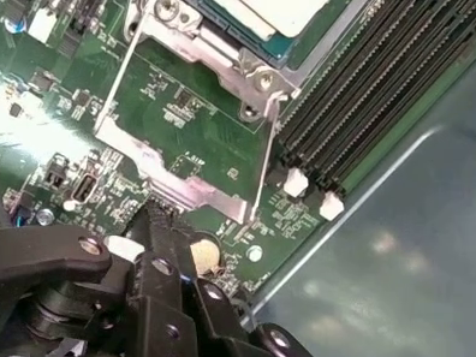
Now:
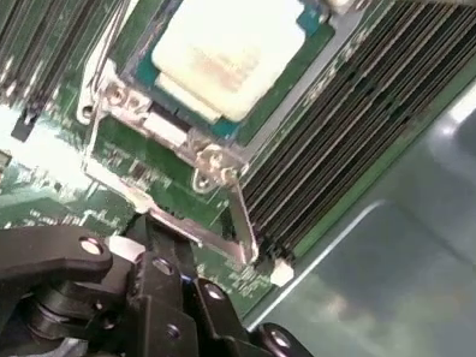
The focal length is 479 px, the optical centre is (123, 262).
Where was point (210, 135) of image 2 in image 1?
[262, 54]
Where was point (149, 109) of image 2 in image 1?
[200, 25]
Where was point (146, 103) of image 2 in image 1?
[196, 19]
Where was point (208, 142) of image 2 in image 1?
[259, 63]
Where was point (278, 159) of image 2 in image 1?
[330, 83]
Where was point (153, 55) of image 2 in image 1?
out of view
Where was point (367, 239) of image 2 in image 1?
[422, 167]
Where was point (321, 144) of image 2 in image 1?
[376, 67]
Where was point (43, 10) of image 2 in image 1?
out of view
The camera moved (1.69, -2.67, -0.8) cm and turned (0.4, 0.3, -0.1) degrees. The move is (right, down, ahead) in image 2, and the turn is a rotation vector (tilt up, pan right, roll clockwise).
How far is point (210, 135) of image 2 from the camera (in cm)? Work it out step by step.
In image 1: (262, 54)
Lens distortion: small
Without the rotation = (262, 54) rotated by (-0.4, -0.3, 0.1) degrees = (259, 59)
Parallax in y = 59 - 135 = -76 px
Pixels from centre = 59 - 262 = -203 px
Depth = (focal length * move down - pixels from centre * move ahead) / parallax = (479 * (-2.67) - (-203) * (-0.8)) / (-76) = (-1278.93 - 162.4) / (-76) = -1441.33 / (-76) = 19.0 cm
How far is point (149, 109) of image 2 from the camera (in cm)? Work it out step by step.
In image 1: (200, 25)
Lens distortion: small
Without the rotation = (200, 25) rotated by (-0.4, -0.3, 0.1) degrees = (198, 29)
Parallax in y = 29 - 109 = -80 px
Pixels from centre = 29 - 262 = -233 px
Depth = (focal length * move down - pixels from centre * move ahead) / parallax = (479 * (-2.67) - (-233) * (-0.8)) / (-80) = (-1278.93 - 186.4) / (-80) = -1465.33 / (-80) = 18.3 cm
